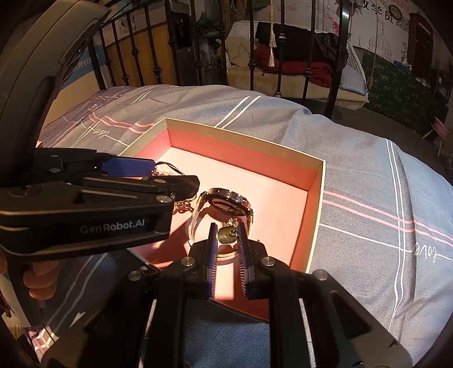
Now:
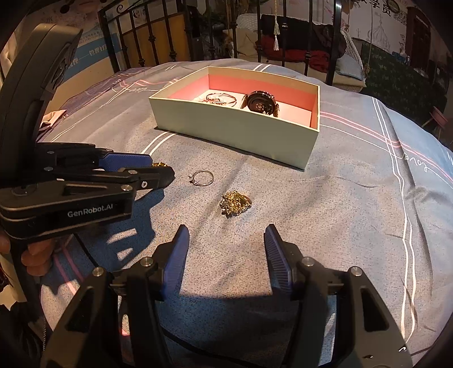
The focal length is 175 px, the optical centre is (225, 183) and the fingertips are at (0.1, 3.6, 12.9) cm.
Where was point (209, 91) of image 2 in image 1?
[170, 151]
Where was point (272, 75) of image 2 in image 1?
[255, 139]
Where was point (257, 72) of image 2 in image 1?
[231, 132]
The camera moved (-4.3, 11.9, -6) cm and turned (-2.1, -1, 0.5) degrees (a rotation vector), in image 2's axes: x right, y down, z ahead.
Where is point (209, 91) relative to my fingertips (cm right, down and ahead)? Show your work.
Match in image 1: (170, 151)
Lens distortion: too large to triangulate
Depth ≈ 29.1 cm
Right of the camera ≈ -3.0 cm
Down from the camera ≈ -17.0 cm
From the fingertips = (right, down, depth) - fingertips = (-3.0, -17.0, 29.1) - (0.1, 3.6, 12.9) = (-3.1, -20.6, 16.2) cm
Would closing now pinch that exact spot? no
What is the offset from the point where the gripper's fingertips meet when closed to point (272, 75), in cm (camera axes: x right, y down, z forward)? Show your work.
Match in image 1: (255, 139)
Lens distortion: too large to triangulate
Depth ≈ 23.0 cm
Right of the camera ≈ 7.5 cm
Down from the camera ≈ -17.0 cm
From the fingertips = (right, down, depth) - fingertips = (7.5, -17.0, 23.0) - (0.1, 3.6, 12.9) = (7.4, -20.6, 10.1) cm
Would closing now pinch that exact spot? no
